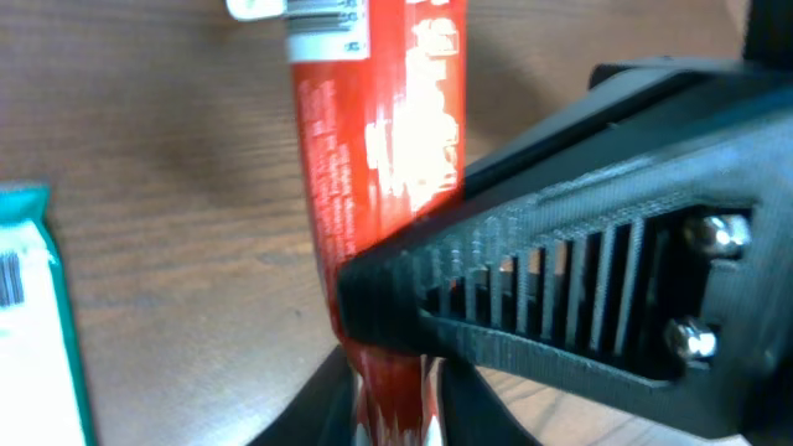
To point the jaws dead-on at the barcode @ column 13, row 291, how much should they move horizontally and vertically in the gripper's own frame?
left: 0.205 m / down: 0.054 m
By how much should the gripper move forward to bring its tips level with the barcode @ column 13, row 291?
0.103 m
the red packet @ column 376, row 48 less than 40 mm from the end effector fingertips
no
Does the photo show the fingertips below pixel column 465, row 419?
no
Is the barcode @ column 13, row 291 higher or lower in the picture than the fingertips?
higher
